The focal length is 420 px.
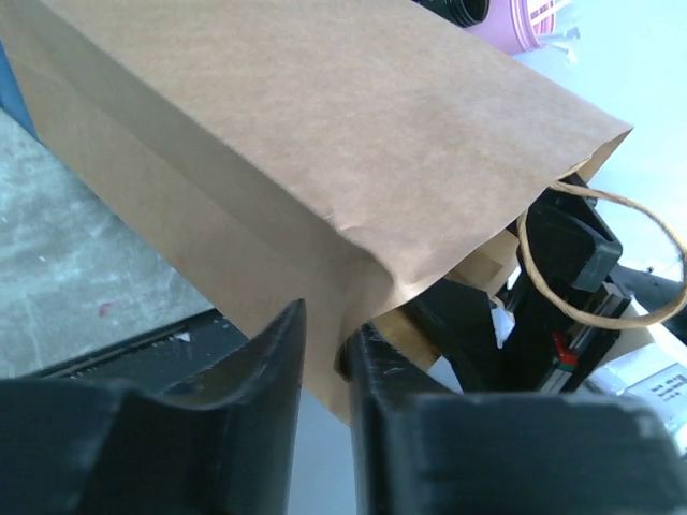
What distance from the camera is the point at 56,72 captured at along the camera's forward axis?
0.708 ft

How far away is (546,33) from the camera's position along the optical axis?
60.7 centimetres

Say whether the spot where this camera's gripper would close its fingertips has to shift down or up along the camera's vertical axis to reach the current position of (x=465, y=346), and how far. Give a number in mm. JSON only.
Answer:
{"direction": "down", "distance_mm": 30}

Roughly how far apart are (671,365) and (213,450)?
15.6 centimetres

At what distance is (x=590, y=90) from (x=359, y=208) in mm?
740

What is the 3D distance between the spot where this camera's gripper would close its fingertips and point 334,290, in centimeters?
1.2

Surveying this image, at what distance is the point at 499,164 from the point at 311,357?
108mm

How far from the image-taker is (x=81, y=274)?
32.9cm

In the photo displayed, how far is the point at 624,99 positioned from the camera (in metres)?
0.66

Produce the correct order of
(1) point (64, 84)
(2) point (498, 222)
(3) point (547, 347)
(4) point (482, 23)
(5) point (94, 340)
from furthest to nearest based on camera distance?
(4) point (482, 23) > (5) point (94, 340) > (1) point (64, 84) > (3) point (547, 347) > (2) point (498, 222)

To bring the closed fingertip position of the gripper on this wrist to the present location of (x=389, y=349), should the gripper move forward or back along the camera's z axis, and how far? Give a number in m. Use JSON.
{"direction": "back", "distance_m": 0.050}

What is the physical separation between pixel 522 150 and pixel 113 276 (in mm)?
321

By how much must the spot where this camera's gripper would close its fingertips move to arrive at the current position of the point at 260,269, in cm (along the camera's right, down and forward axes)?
(-2.7, -1.4, 2.2)

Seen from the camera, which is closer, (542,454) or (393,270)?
(542,454)

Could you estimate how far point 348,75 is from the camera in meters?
0.19

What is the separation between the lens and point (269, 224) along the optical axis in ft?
0.50

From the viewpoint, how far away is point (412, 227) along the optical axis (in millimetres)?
132

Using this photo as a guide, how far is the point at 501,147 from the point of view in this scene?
0.18m

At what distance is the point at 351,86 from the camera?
7.22 inches

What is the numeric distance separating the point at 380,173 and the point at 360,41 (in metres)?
0.11

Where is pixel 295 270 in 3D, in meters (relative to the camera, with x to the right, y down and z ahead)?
(-0.017, 0.004, 0.153)

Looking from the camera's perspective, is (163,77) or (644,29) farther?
(644,29)

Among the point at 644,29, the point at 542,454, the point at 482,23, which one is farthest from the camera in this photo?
the point at 644,29

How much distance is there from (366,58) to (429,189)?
0.307 ft

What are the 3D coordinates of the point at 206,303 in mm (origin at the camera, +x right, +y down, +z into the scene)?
(-132, 42, 410)

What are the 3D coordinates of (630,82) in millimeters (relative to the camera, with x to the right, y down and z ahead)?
(453, -280, 652)

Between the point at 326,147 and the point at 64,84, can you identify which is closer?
the point at 326,147
